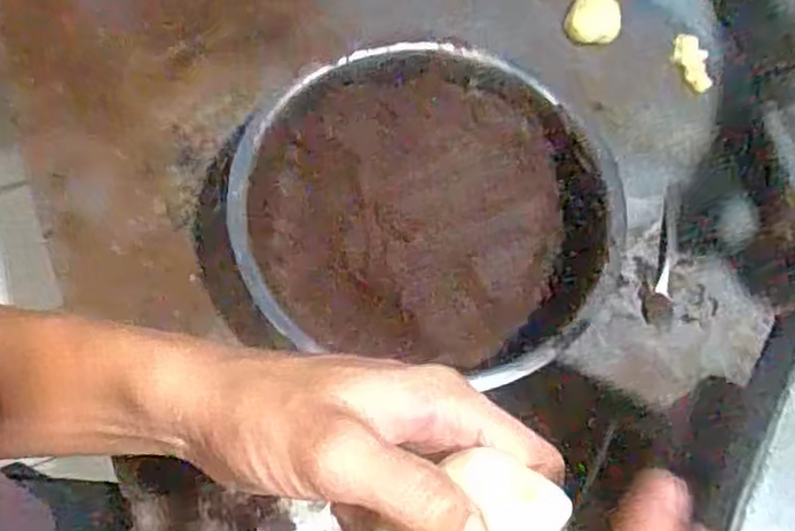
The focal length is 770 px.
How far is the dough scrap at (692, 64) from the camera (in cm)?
91.5
